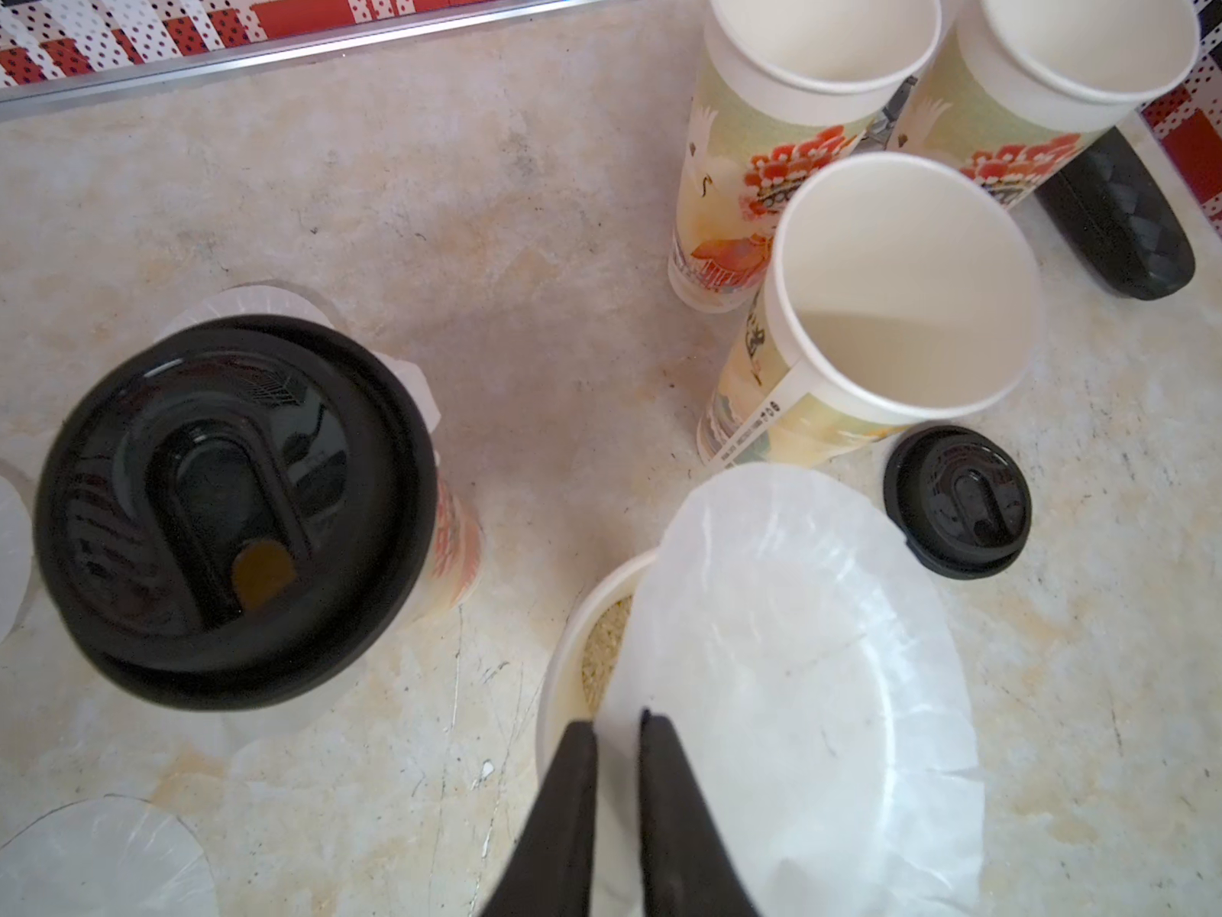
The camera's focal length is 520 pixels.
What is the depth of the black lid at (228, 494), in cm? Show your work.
Real span ≈ 8.1 cm
Edges: (147, 350), (331, 675)
Span in the image = √((331 - 147)² + (675 - 350)²) = 373 px
Depth = focal length × real span / span in the image = 520 × 8.1 / 373 = 11.3 cm
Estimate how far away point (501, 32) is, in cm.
39.4
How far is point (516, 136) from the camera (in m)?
0.370
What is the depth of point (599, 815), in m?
0.087
